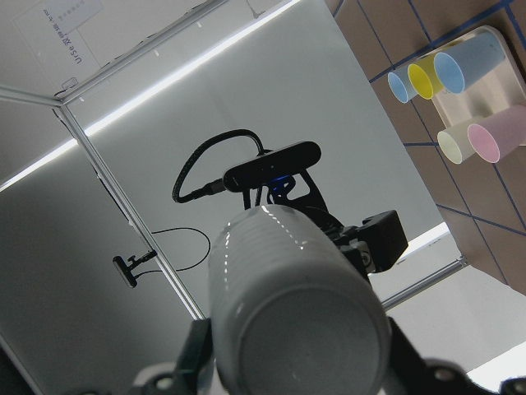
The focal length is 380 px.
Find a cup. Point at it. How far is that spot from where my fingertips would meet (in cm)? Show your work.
Where the fingertips would meet: pixel (292, 335), depth ≈ 16.0 cm
Cup: pixel (499, 133), depth ≈ 61.2 cm
Ahead = object depth - fingertip depth = 61.2 - 16.0 = 45.2 cm
Right of the fingertips ≈ 36.5 cm
Down from the fingertips ≈ -16.0 cm
Distance = sqrt(ahead^2 + right^2 + down^2) = sqrt(45.2^2 + 36.5^2 + (-16.0)^2) = 60.3 cm
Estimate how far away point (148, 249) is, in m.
1.349
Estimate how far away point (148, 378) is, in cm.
11.0
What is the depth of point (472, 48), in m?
0.594
